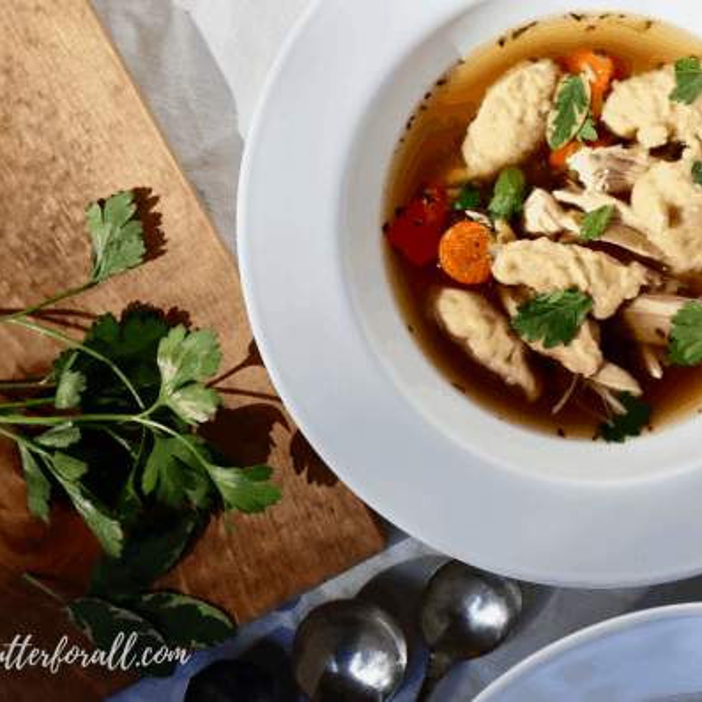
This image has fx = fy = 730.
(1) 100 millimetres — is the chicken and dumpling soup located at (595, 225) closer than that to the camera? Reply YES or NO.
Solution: NO
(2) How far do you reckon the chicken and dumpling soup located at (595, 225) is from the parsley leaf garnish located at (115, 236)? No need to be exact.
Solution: 166 millimetres
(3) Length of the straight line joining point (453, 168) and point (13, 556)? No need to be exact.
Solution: 213 millimetres
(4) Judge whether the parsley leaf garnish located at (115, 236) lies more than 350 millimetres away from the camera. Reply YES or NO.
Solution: NO
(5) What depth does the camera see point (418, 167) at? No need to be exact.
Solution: 282 millimetres
